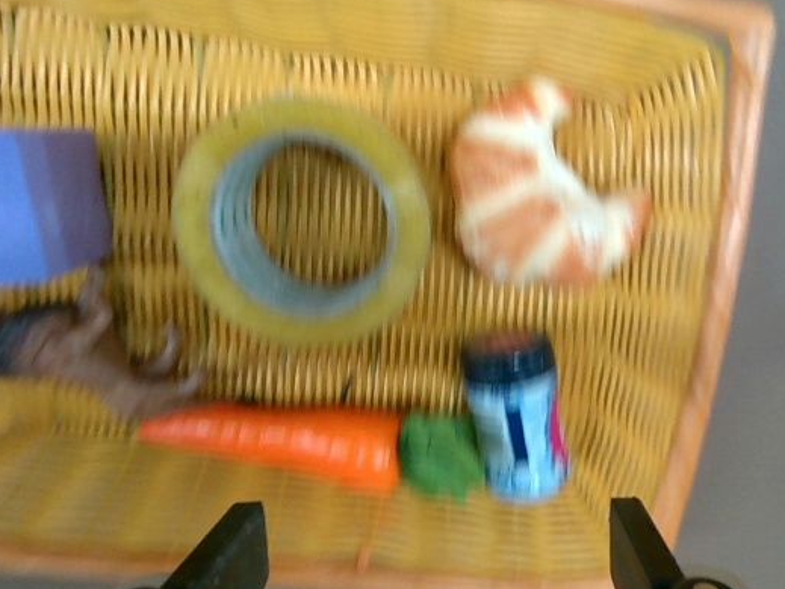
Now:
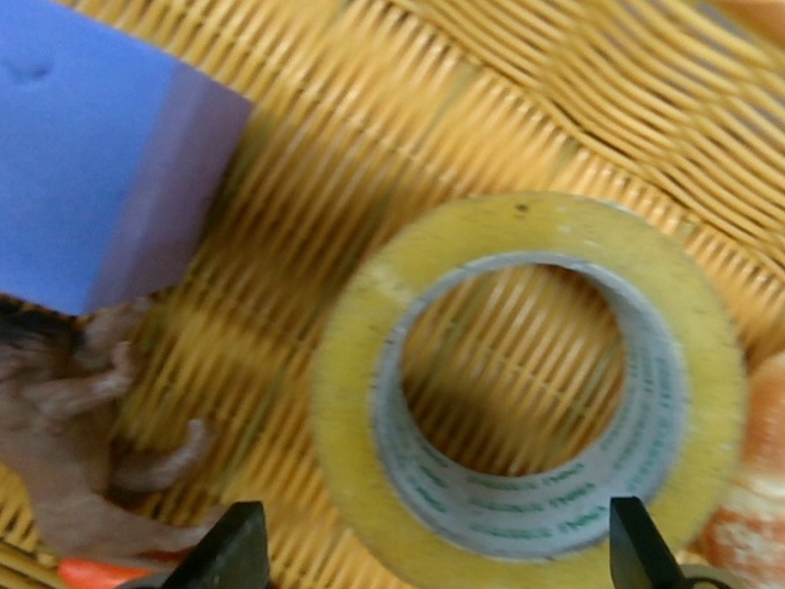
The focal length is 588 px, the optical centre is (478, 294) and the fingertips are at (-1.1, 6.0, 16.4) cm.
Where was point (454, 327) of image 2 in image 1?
[281, 207]
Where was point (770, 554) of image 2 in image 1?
[486, 248]
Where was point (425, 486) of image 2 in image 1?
[288, 296]
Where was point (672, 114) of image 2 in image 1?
[309, 16]
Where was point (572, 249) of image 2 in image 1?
[272, 131]
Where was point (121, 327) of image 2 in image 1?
[95, 291]
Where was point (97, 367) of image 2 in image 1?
[89, 314]
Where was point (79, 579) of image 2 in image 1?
[151, 432]
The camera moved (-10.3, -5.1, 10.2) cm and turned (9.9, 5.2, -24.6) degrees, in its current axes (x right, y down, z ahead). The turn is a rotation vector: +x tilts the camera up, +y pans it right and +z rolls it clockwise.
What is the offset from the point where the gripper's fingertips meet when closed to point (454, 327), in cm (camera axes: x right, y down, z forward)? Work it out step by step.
Match in image 1: (281, 207)
Lens distortion: small
Corrected for the turn = (281, 207) rotated by (-9.9, -5.2, 24.6) degrees = (260, 219)
Shift in x = 260 - 454 = -194 px
Pixels from centre = 260 - 478 = -218 px
Depth = (focal length * move right - pixels from centre * move ahead) / shift = (588 * (-10.3) - (-218) * 10.2) / (-194) = (-6056.4 - (-2223.6)) / (-194) = -3832.8 / (-194) = 19.8 cm
Right of the camera = (x - centre x) * depth / focal length = (454 - 478) * 19.8 / 588 = -0.8 cm
Down from the camera = (y - centre y) * depth / focal length = (327 - 294) * 19.8 / 588 = 1.1 cm
Offset = (right, down, depth) - fingertips = (-0.8, 1.1, 19.8) - (-1.1, 6.0, 16.4) = (0.3, -4.9, 3.4) cm
Would closing now pinch that exact spot? no
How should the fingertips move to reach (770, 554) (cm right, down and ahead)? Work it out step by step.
Match in image 1: (486, 248)
Lens distortion: small
Corrected for the turn = (486, 248) rotated by (-9.9, -5.2, 24.6) degrees = (431, 343)
Shift in x = 431 - 770 = -339 px
Pixels from centre = 431 - 478 = -47 px
Depth = (focal length * move right - pixels from centre * move ahead) / shift = (588 * (-10.3) - (-47) * 10.2) / (-339) = (-6056.4 - (-479.4)) / (-339) = -5577 / (-339) = 16.5 cm
Right of the camera = (x - centre x) * depth / focal length = (770 - 478) * 16.5 / 588 = 8.2 cm
Down from the camera = (y - centre y) * depth / focal length = (554 - 294) * 16.5 / 588 = 7.3 cm
Offset = (right, down, depth) - fingertips = (8.2, 7.3, 16.5) - (-1.1, 6.0, 16.4) = (9.3, 1.3, 0.1) cm
Would closing now pinch that exact spot? no
